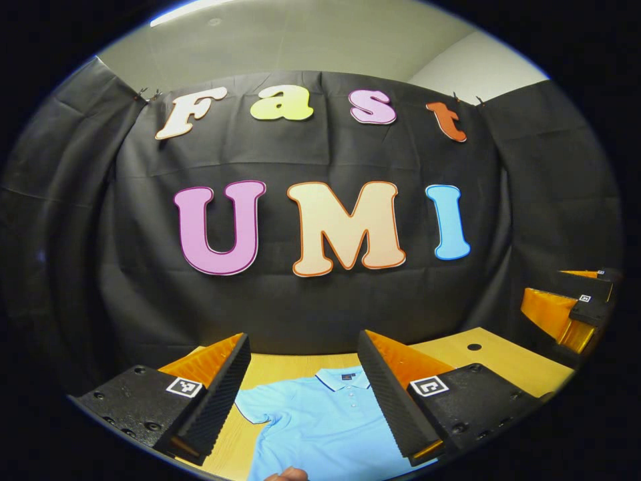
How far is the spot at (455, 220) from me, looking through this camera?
Approximately 622 millimetres.
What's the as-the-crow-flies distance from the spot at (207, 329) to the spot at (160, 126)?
~1009 millimetres
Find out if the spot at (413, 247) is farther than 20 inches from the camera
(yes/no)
Yes.
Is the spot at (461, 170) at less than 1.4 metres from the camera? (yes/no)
Yes.
